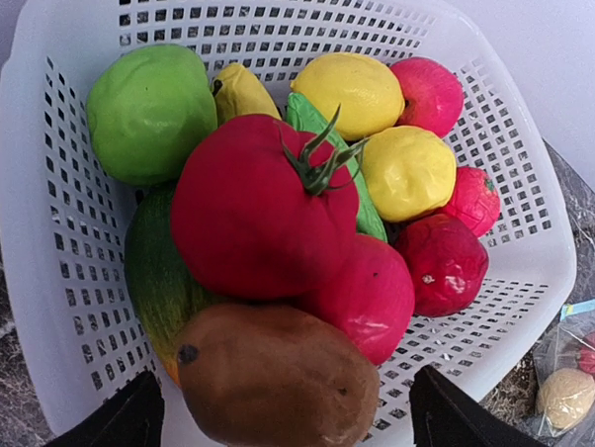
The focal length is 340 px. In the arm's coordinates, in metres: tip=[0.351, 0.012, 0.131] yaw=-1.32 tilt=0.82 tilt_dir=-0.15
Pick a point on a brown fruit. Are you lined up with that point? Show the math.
Brown fruit: at (274, 378)
Where the gripper would land if it went straight down: (288, 391)
Offset right in the picture ≈ -0.003 m
Offset up in the picture ≈ 0.004 m
Picture right, in the arm's axes = (cos(yaw), sin(yaw)) = (cos(-1.32), sin(-1.32)) = (0.248, -0.969)
Picture up, in the arm's axes = (-sin(yaw), cos(yaw)) = (0.969, 0.248)
Move = offset right × picture right + offset up × picture up = -0.003 × (0.248, -0.969) + 0.004 × (0.969, 0.248) = (0.003, 0.004) m
Target = tip + move = (0.351, 0.012) + (0.003, 0.004) = (0.354, 0.016) m
Length of the move = √(0.003² + 0.004²) = 0.005 m
Lined up (within 0.02 m)? 0.005 < 0.02, so yes
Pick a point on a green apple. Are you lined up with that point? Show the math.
Green apple: at (150, 111)
Where the gripper would land if it went straight down: (288, 391)
Offset right in the picture ≈ -0.050 m
Offset up in the picture ≈ 0.113 m
Picture right, in the arm's axes = (cos(yaw), sin(yaw)) = (cos(-1.32), sin(-1.32)) = (0.248, -0.969)
Picture up, in the arm's axes = (-sin(yaw), cos(yaw)) = (0.969, 0.248)
Move = offset right × picture right + offset up × picture up = -0.050 × (0.248, -0.969) + 0.113 × (0.969, 0.248) = (0.097, 0.076) m
Target = tip + move = (0.351, 0.012) + (0.097, 0.076) = (0.448, 0.088) m
Length of the move = √(0.097² + 0.076²) = 0.123 m
Lined up (within 0.02 m)? 0.123 ≥ 0.02, so no
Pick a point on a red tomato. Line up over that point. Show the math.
Red tomato: at (259, 210)
Where the gripper would land if it went straight down: (288, 391)
Offset right in the picture ≈ -0.008 m
Offset up in the picture ≈ 0.057 m
Picture right, in the arm's axes = (cos(yaw), sin(yaw)) = (cos(-1.32), sin(-1.32)) = (0.248, -0.969)
Picture up, in the arm's axes = (-sin(yaw), cos(yaw)) = (0.969, 0.248)
Move = offset right × picture right + offset up × picture up = -0.008 × (0.248, -0.969) + 0.057 × (0.969, 0.248) = (0.053, 0.022) m
Target = tip + move = (0.351, 0.012) + (0.053, 0.022) = (0.404, 0.034) m
Length of the move = √(0.053² + 0.022²) = 0.057 m
Already lined up (within 0.02 m)? 0.057 ≥ 0.02, so no
